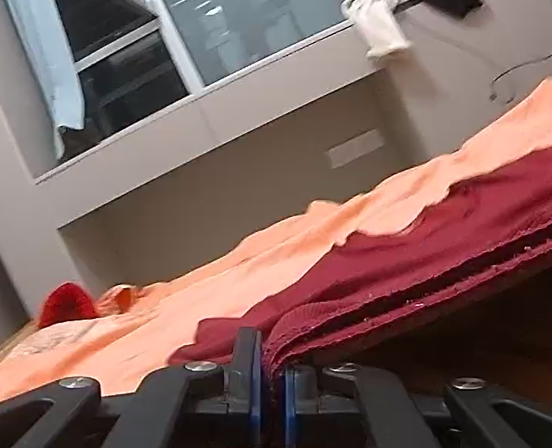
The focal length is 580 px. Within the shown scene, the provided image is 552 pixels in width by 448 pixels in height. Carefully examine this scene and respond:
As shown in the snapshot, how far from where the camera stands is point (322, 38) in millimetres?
1993

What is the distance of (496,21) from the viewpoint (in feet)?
6.384

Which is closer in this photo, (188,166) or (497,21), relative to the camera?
(497,21)

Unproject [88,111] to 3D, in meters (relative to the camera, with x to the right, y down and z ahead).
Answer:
(-0.851, -0.510, 2.480)

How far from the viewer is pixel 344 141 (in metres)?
2.572

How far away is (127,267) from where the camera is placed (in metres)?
2.617

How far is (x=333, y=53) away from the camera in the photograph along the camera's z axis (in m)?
1.990

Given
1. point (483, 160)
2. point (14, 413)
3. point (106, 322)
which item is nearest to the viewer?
point (14, 413)

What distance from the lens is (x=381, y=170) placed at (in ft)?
8.467

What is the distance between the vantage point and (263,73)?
200.4 centimetres

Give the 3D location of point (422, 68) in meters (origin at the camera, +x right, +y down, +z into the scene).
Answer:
(0.529, -0.560, 1.975)

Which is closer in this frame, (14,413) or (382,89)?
(14,413)

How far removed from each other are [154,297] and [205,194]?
119.5 centimetres

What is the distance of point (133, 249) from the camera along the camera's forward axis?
8.654ft

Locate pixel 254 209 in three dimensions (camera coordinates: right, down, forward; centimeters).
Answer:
(-9.6, -6.6, 261.8)

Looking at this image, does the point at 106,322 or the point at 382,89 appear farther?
the point at 382,89

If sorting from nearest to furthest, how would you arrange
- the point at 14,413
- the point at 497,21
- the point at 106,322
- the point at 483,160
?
the point at 14,413 < the point at 483,160 < the point at 106,322 < the point at 497,21

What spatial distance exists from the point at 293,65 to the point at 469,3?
0.697 metres

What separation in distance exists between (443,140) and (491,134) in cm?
119.3

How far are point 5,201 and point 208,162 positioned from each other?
3.057 ft

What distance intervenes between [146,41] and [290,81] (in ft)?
3.470

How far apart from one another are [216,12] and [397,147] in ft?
3.728

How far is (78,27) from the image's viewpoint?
264.2 cm
